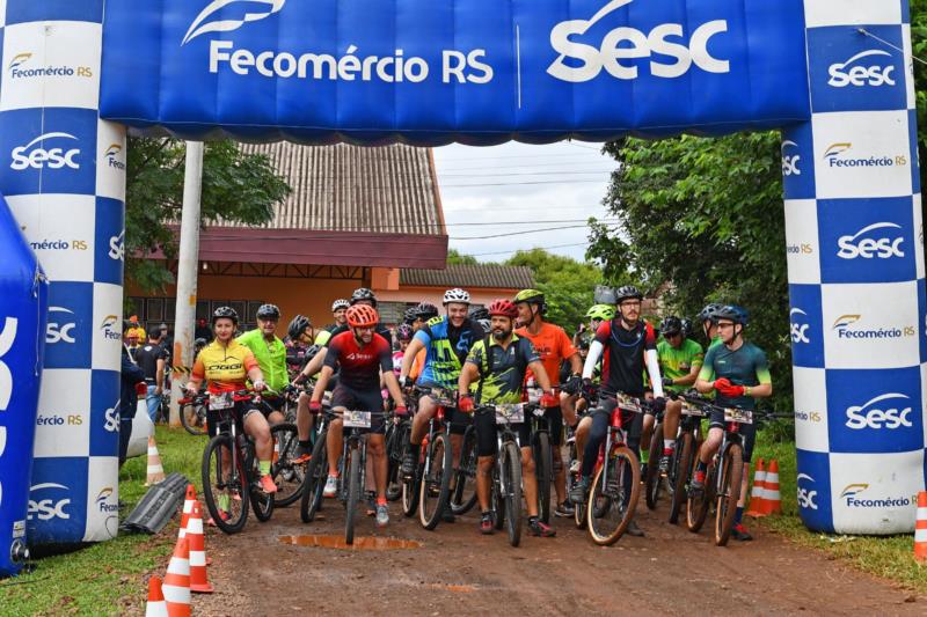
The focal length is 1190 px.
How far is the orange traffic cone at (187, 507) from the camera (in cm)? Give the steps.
Endpoints: (193, 485), (182, 537)
Real span ≈ 34.0 cm
Span in the image = √((193 − 182)² + (537 − 485)²) = 53 px
Distance from the camera = focal length × real span / span in the image = 1190 × 34.0 / 53 = 763.4 cm
